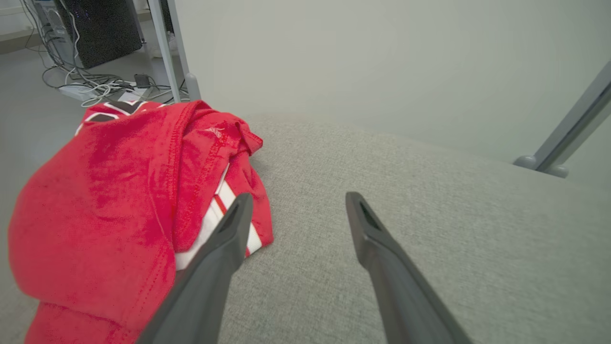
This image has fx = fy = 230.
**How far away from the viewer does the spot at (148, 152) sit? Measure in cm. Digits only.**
16.2

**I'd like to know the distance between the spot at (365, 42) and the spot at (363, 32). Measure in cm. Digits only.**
2.0

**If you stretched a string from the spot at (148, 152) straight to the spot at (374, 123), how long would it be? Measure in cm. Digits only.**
55.9

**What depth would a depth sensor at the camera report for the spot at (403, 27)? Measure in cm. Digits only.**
47.0

